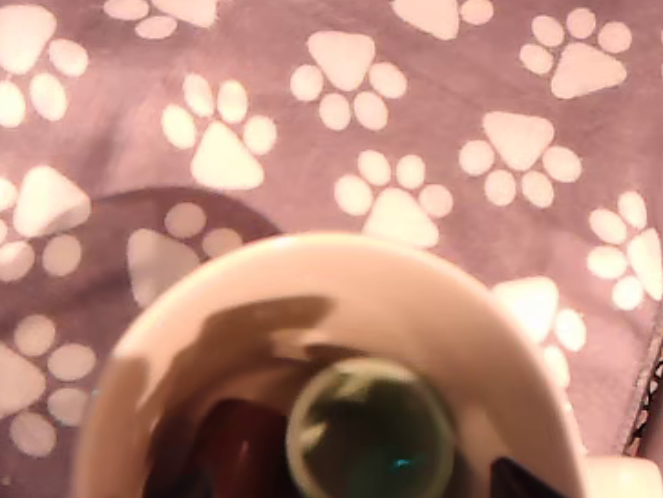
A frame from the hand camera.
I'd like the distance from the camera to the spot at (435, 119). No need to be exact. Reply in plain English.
That's 240 mm.

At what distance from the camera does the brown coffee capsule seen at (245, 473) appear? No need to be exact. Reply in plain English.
The depth is 169 mm.

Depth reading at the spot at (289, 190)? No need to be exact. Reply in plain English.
About 224 mm.

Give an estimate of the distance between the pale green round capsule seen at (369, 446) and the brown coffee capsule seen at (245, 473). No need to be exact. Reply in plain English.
It comes to 31 mm.

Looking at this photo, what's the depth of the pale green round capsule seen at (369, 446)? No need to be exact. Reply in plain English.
185 mm, roughly.

